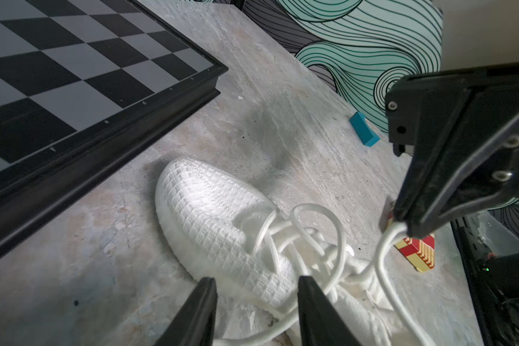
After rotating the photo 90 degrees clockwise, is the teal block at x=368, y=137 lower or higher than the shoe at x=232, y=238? lower
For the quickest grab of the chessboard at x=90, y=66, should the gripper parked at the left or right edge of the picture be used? left
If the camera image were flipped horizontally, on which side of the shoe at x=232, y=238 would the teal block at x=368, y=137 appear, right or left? left
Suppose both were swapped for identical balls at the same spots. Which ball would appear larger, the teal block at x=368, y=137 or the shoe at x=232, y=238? the shoe
